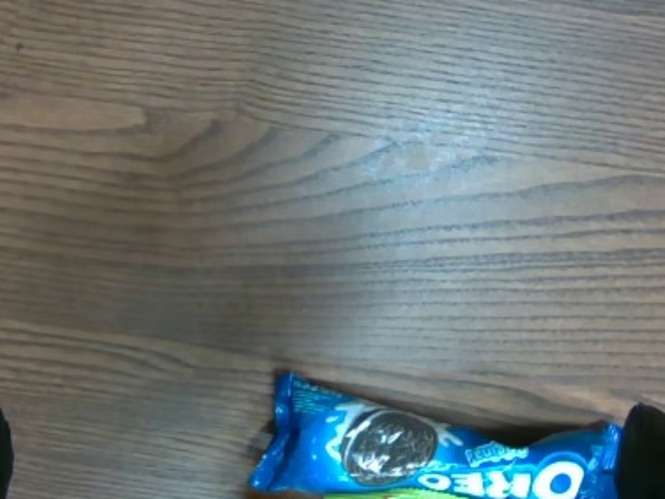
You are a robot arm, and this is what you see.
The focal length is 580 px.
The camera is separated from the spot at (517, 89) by 305mm.
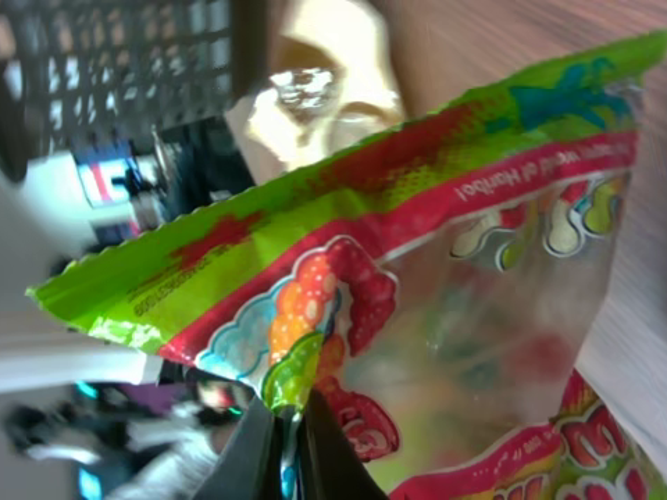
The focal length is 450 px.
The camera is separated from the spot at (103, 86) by 402mm.
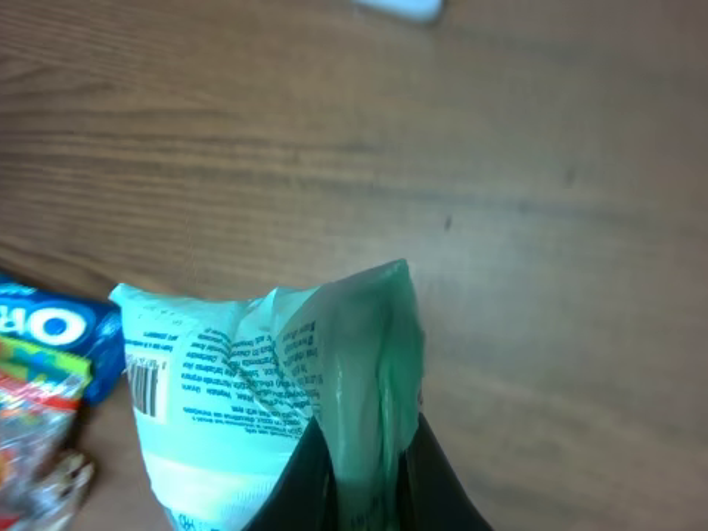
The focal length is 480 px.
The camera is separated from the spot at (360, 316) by 85mm.
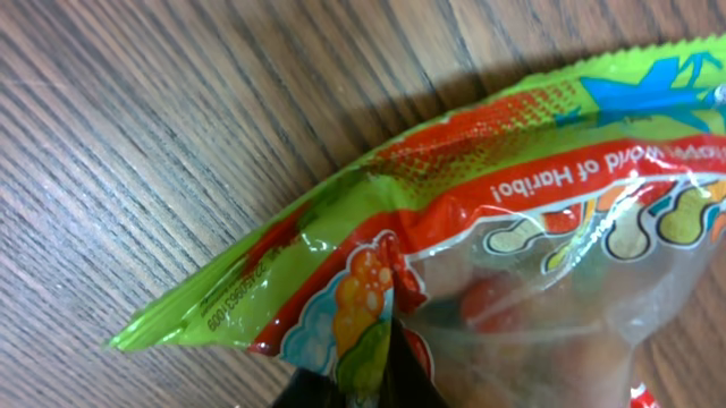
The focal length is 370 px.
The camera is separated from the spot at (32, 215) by 90mm.
